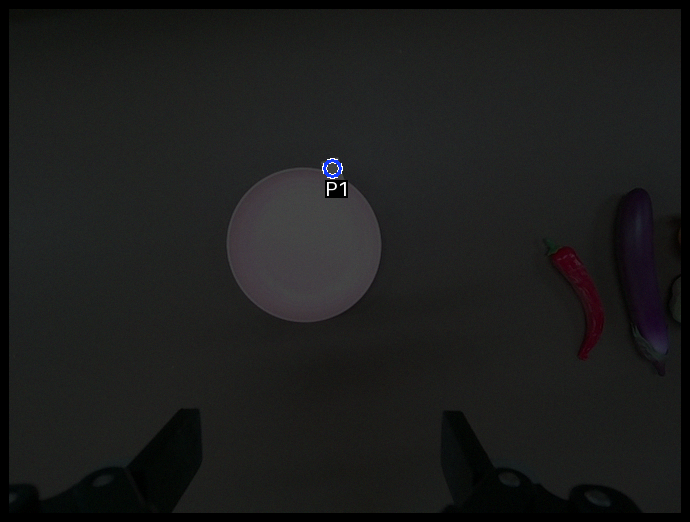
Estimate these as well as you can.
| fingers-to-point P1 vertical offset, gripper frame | Up by 6in |
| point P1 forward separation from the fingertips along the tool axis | 15in |
